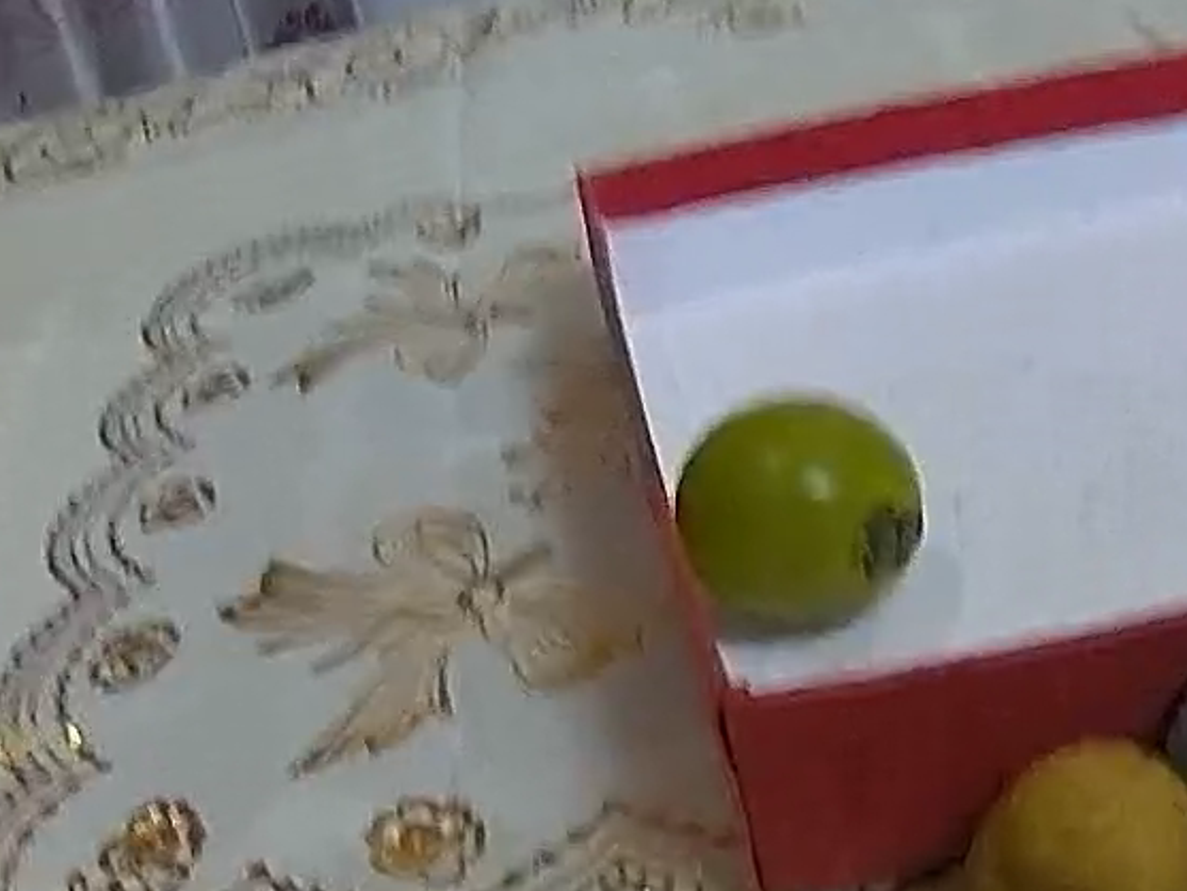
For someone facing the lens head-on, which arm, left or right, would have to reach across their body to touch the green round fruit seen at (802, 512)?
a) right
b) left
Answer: a) right
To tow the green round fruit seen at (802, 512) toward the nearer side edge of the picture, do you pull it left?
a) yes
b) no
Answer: b) no
